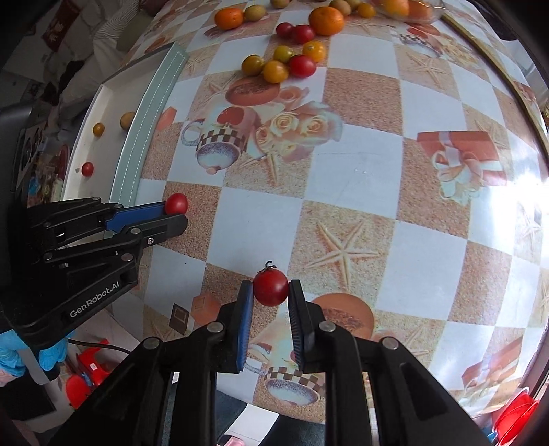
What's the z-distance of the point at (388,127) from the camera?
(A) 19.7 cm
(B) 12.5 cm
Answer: (B)
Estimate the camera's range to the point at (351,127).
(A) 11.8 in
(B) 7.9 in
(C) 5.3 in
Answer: (C)
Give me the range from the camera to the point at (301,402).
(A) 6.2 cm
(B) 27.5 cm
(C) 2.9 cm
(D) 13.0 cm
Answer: (D)
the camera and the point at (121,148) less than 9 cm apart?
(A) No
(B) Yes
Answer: (A)
